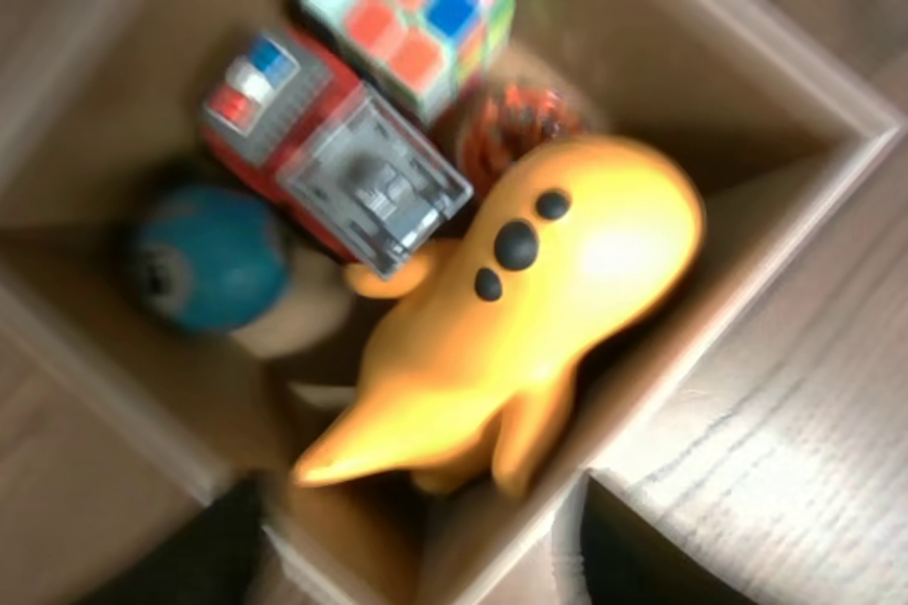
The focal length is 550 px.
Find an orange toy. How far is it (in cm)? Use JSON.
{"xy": [570, 257], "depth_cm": 15.3}
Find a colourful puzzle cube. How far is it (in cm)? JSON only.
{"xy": [421, 44], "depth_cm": 18.4}
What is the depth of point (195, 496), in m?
0.258
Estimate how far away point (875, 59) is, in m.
0.229
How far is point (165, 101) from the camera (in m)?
0.195
